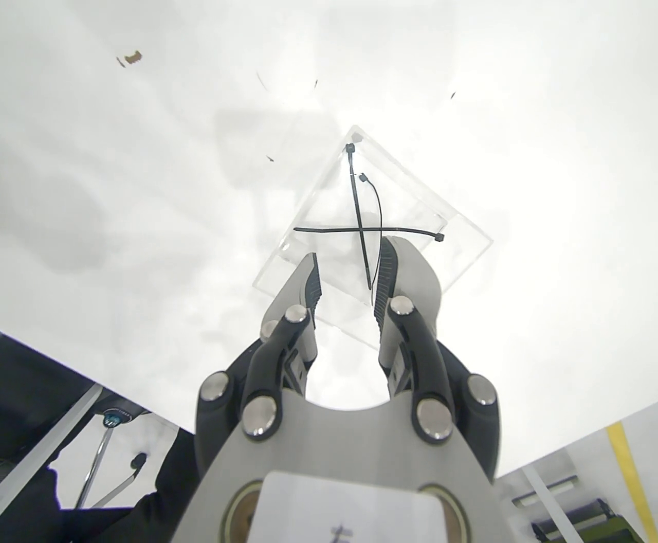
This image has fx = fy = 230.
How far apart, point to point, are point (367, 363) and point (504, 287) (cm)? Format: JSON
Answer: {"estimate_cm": 13.2}
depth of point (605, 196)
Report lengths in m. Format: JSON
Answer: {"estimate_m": 0.158}
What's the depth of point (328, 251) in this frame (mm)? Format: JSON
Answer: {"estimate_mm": 161}
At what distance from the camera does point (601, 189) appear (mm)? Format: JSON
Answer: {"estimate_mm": 156}
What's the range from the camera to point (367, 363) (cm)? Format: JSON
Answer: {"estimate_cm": 20.6}
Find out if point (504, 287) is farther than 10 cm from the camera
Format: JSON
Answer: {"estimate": true}
